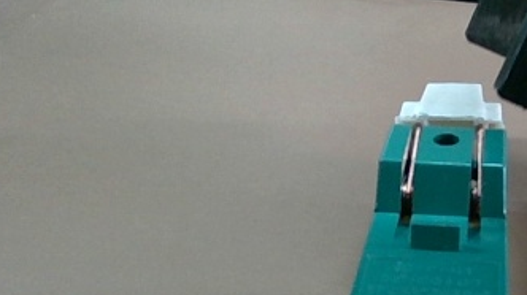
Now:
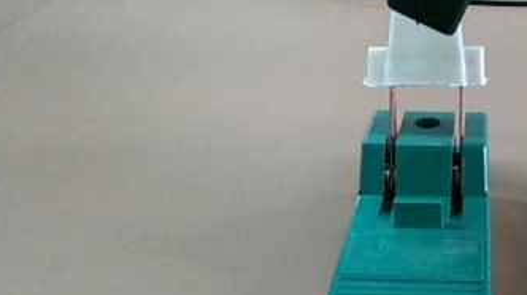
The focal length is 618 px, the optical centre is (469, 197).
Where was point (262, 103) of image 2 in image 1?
[276, 105]
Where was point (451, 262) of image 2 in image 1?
[468, 288]
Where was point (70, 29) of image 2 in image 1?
[84, 21]
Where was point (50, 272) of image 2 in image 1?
[62, 280]
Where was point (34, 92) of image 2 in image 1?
[47, 88]
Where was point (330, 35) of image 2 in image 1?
[345, 33]
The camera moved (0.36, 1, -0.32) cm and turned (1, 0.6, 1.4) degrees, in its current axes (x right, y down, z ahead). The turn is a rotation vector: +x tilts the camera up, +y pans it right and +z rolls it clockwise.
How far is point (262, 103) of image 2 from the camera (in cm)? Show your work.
Same point in image 1: (276, 105)
Lens distortion: small
Without the rotation = (276, 105) rotated by (-1, -0.6, -1.4) degrees = (267, 121)
Disparity in y = 121 − 103 = 18 px
Pixels from centre = 121 − 197 = -76 px
Depth = (focal length × move down − pixels from centre × move ahead) ÷ disparity = (618 × 1 − (-76) × (-0.32)) ÷ 18 = (618 − 24.32) ÷ 18 = 593.68 ÷ 18 = 33.0 cm
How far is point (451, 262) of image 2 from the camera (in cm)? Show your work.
Same point in image 1: (468, 288)
Lens distortion: small
Without the rotation = (468, 288) rotated by (-1, -0.6, -1.4) degrees = (464, 299)
Disparity in y = 299 − 262 = 37 px
Pixels from centre = 299 − 197 = 102 px
Depth = (focal length × move down − pixels from centre × move ahead) ÷ disparity = (618 × 1 − 102 × (-0.32)) ÷ 37 = (618 − (-32.64)) ÷ 37 = 650.64 ÷ 37 = 17.6 cm
